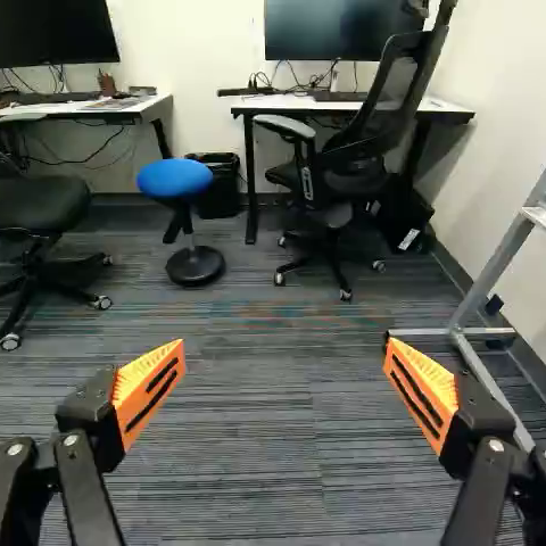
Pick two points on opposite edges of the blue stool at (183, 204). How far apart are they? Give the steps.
True size: about 60.1 cm
Edge pixels: (168, 159), (209, 281)
Size in the image = sqrt((209 - 168)^2 + (281 - 159)^2) = 129 px
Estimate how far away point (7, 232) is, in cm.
93.9
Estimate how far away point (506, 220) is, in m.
1.189
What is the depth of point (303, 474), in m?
0.832
